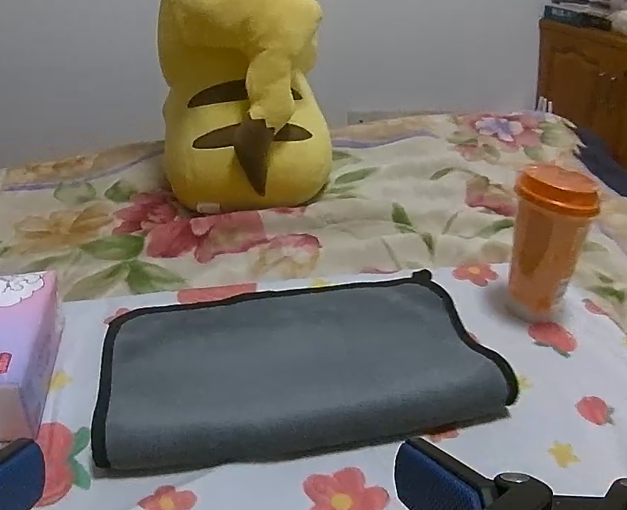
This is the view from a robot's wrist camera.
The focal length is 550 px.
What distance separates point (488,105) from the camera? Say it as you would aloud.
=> Seventy-five inches
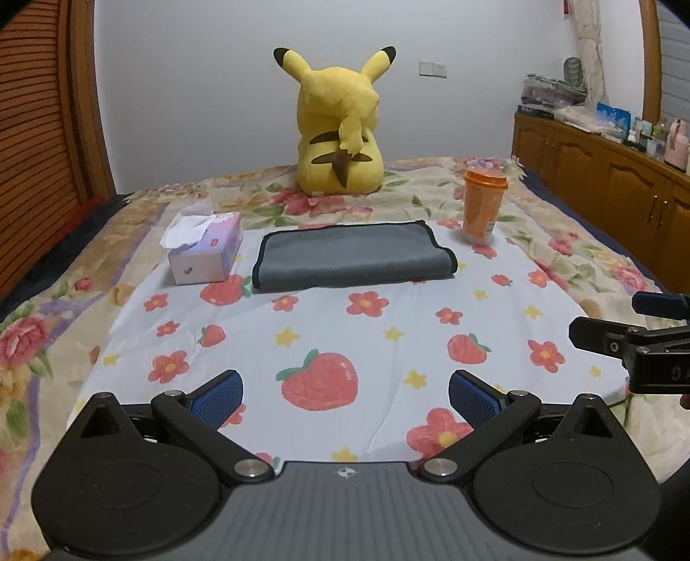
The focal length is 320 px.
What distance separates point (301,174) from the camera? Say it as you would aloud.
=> Thirty-two inches
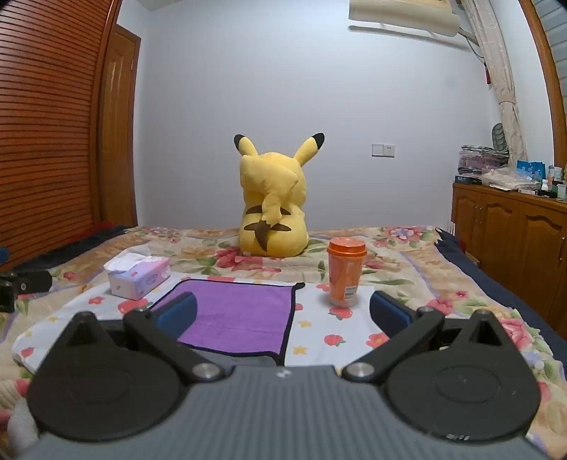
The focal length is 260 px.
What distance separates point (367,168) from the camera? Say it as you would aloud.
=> Sixty-nine inches
